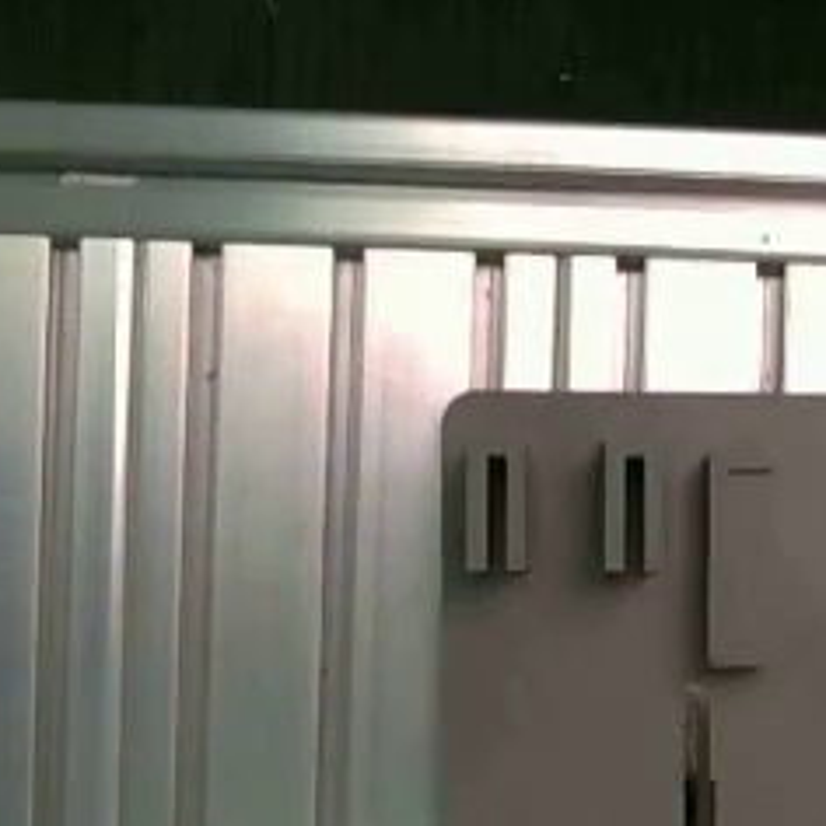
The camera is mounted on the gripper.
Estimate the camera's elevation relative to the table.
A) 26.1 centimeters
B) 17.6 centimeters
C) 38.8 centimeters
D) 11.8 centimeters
C
